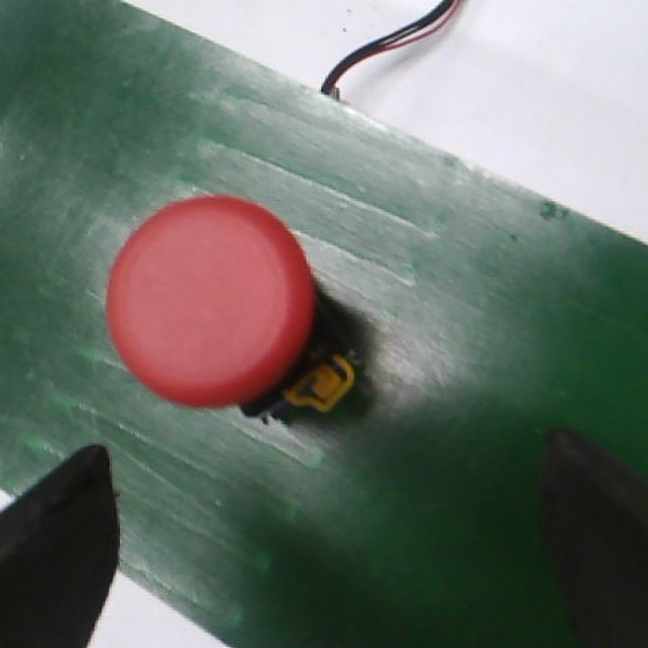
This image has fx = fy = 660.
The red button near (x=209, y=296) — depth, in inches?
4.6 in
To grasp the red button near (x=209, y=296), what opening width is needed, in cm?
3.8 cm
